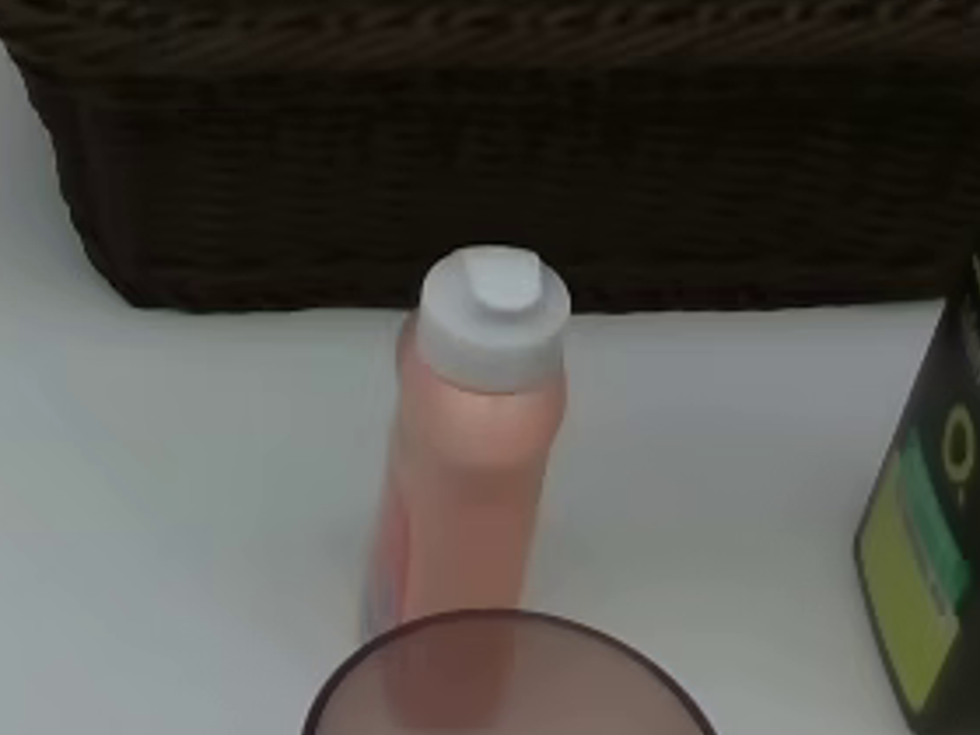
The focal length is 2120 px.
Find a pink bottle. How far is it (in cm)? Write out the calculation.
Location: (484, 341)
Endpoints: (395, 435), (547, 456)
Apparent span = √((547 - 395)² + (456 - 435)²) = 153 px
Physical span ≈ 3.0 cm
Distance = focal length · physical span / apparent span = 2120 · 3.0 / 153 = 41.6 cm
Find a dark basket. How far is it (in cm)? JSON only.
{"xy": [694, 8], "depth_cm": 48.2}
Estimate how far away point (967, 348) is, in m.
0.427
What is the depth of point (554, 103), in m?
0.502
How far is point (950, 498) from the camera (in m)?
0.444
